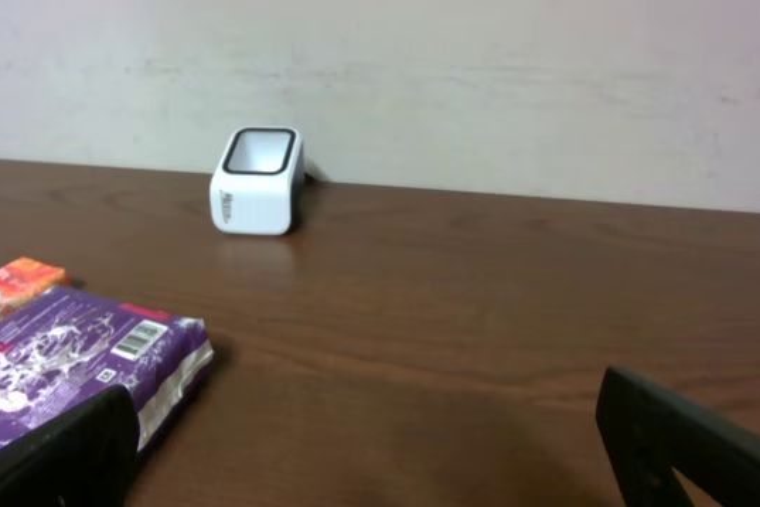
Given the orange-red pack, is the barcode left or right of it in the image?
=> right
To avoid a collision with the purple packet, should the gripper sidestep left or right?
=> right
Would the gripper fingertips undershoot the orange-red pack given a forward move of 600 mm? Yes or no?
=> no
